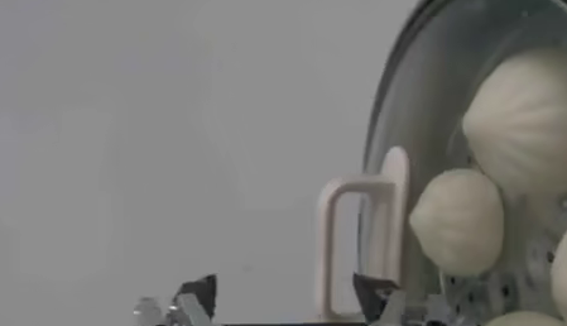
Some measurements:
- how far between the surface at (87, 82) and the surface at (134, 211)
[A] 79 millimetres
[B] 38 millimetres
[C] 167 millimetres
[D] 18 millimetres
- C
- Kindly provide the distance between the surface at (107, 111) and the steamer seen at (462, 25).
[A] 207 millimetres
[B] 404 millimetres
[C] 790 millimetres
[D] 106 millimetres
- B
- Tell me how far into the scene the steamer seen at (462, 25) sits, measured from the camera.
[A] 261 millimetres
[B] 420 millimetres
- A
- I want to know how far the surface at (134, 211) is from the camera.
[A] 512 millimetres
[B] 246 millimetres
[C] 1068 millimetres
- A
- Please compute the straight-line distance between the surface at (134, 22) and the surface at (25, 207).
[A] 265 millimetres
[B] 509 millimetres
- A
